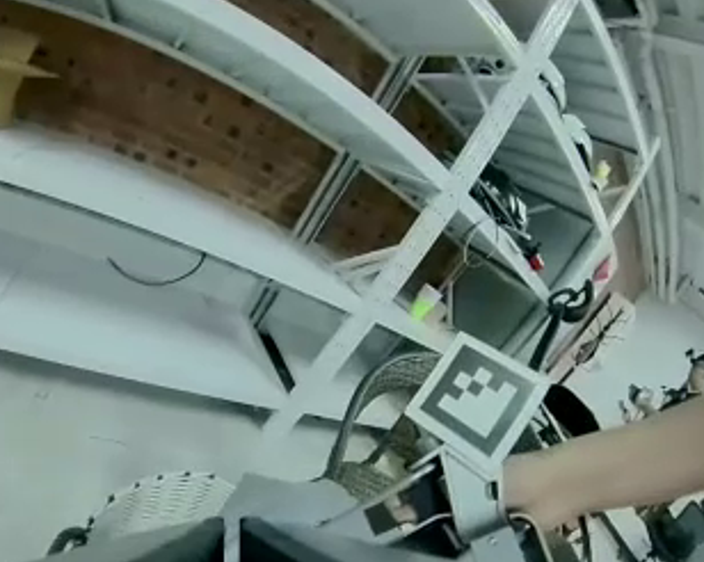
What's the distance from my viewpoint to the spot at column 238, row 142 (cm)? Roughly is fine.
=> 127cm
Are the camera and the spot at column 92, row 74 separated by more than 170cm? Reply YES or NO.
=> NO
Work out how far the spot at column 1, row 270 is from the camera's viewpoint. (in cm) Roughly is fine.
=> 68cm
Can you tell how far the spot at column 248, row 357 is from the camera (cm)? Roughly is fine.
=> 118cm
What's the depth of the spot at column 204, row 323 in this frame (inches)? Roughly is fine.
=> 47in
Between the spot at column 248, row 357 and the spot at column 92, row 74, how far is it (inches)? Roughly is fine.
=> 45in
